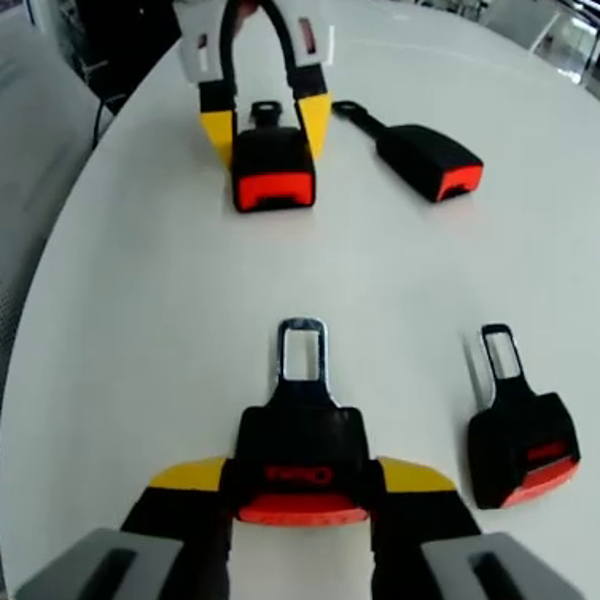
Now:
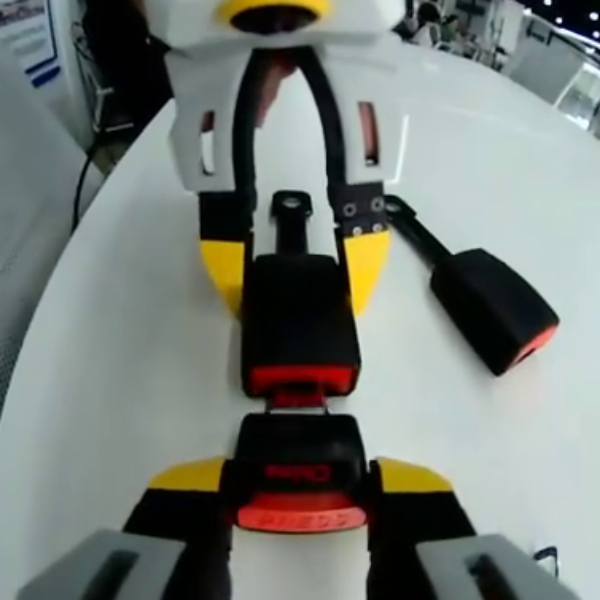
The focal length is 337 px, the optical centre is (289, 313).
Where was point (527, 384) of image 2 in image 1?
[464, 214]
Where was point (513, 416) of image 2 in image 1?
[451, 232]
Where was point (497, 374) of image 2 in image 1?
[432, 203]
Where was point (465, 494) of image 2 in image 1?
[413, 277]
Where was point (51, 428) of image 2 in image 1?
[81, 263]
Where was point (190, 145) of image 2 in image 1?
[191, 55]
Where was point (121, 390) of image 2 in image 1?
[139, 226]
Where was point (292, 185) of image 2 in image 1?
[265, 96]
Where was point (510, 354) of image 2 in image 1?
[436, 178]
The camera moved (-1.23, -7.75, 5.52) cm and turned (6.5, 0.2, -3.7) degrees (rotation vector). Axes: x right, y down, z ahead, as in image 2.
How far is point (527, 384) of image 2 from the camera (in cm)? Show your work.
Same point in image 1: (464, 214)
Lens distortion: too large to triangulate
Depth by eye ~ 15.4 cm
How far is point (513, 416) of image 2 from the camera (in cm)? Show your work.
Same point in image 1: (451, 232)
Lens distortion: too large to triangulate
Depth by eye ~ 14.3 cm
